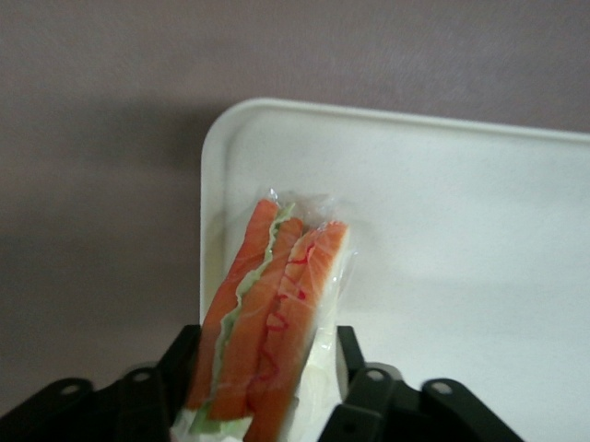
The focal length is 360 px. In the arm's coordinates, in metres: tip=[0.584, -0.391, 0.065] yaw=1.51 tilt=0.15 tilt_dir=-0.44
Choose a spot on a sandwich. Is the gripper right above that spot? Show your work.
Sandwich: at (272, 313)
Where the gripper would land: (271, 340)
Error right in the image ≈ 0.003 m
Error up in the image ≈ 0.023 m
Image right, in the arm's axes = (cos(yaw), sin(yaw)) = (cos(1.51), sin(1.51)) = (0.061, 0.998)
Image up, in the arm's axes = (-sin(yaw), cos(yaw)) = (-0.998, 0.061)
Move = error right × image right + error up × image up = 0.003 × (0.061, 0.998) + 0.023 × (-0.998, 0.061) = (-0.023, 0.004) m
Target = tip + move = (0.584, -0.391) + (-0.023, 0.004) = (0.561, -0.387) m
Distance to move = √((-0.023)² + 0.004²) = 0.023 m
Lined up (within 0.02 m)? 0.023 ≥ 0.02, so no
